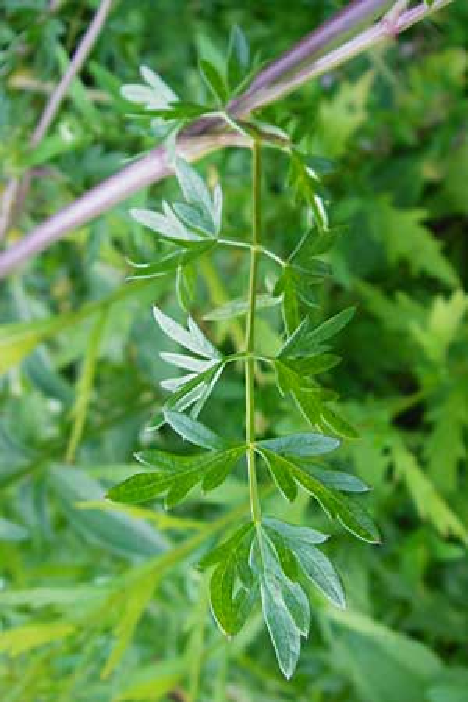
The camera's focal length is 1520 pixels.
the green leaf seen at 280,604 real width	12 mm
